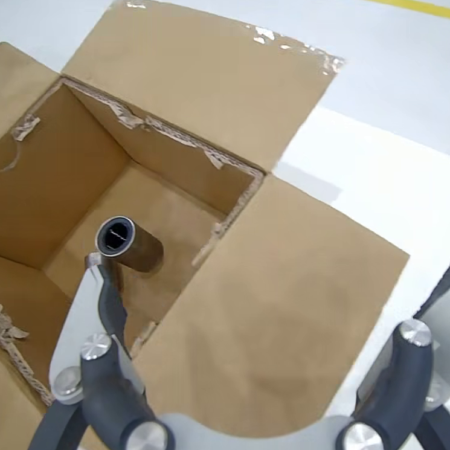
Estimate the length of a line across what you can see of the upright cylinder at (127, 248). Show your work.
Physical size: about 4.8 cm
Edge pixels: (121, 263), (139, 226)
Size in the image = sqrt((139 - 121)^2 + (263 - 226)^2) = 41 px
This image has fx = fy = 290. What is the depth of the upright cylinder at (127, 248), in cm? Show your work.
Depth = focal length * physical size / size in the image = 290 * 4.8 / 41 = 34.0 cm
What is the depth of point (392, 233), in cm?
35.0
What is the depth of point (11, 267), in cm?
35.3
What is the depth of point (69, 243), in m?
0.42
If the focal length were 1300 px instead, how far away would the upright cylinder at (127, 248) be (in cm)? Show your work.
Depth = focal length * physical size / size in the image = 1300 * 4.8 / 41 = 152.2 cm
